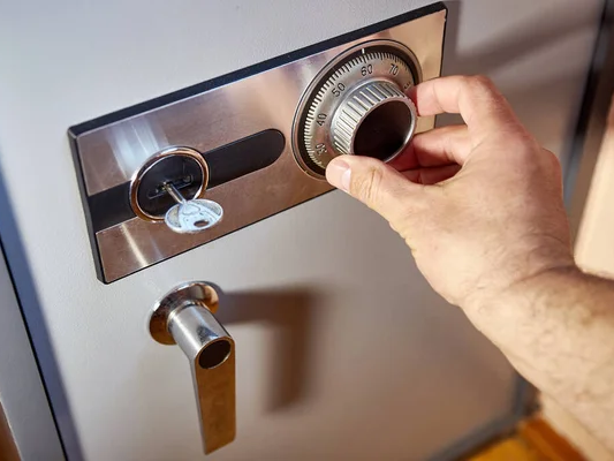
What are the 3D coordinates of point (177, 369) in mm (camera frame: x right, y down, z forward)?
(-99, 107, 612)

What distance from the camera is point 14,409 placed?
21.1 inches

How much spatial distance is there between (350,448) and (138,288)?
1.28 ft

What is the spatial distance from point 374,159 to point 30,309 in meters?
0.24

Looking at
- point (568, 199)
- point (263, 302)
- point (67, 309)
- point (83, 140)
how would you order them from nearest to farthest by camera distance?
point (83, 140) → point (67, 309) → point (263, 302) → point (568, 199)

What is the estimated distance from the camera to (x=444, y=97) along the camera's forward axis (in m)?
0.55

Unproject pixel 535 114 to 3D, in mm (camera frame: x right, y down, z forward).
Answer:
(199, -101, 692)

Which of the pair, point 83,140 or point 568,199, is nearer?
point 83,140

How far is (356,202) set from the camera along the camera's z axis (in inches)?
24.4

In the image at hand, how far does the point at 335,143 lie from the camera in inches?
21.2

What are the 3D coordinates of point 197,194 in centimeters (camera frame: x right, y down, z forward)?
(-7, -2, 50)

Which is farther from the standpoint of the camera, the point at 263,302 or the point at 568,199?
the point at 568,199

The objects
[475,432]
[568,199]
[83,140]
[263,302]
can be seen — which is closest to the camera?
[83,140]

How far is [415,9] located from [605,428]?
30cm

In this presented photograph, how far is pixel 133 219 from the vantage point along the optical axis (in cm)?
49

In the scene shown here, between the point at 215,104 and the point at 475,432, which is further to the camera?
the point at 475,432

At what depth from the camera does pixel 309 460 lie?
0.80 metres

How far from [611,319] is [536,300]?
45mm

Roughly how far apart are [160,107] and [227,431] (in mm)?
280

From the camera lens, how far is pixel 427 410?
2.89ft

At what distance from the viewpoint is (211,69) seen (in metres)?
0.47

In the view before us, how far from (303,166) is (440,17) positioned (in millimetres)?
138

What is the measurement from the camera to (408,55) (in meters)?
0.55
